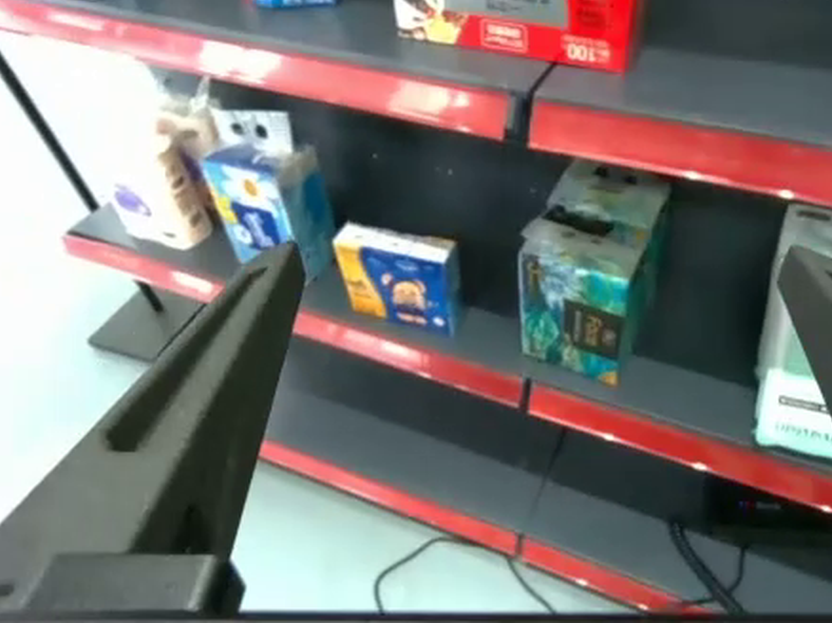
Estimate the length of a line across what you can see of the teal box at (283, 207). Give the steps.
True size ≈ 15.0 cm
Edge pixels: (226, 227), (325, 194)
Size in the image = √((325 - 226)² + (227 - 194)²) = 104 px
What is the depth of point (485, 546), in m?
1.119
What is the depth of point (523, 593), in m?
1.068
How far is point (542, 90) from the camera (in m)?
0.534
